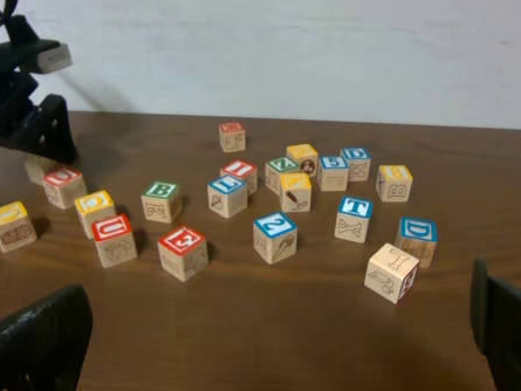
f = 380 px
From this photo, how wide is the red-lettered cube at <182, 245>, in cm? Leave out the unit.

4.3

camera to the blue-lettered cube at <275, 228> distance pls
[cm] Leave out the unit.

33.3

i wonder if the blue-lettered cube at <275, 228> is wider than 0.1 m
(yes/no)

No

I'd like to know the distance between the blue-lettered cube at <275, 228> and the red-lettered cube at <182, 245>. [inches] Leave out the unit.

3.2

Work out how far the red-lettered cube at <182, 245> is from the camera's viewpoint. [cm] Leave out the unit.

31.4

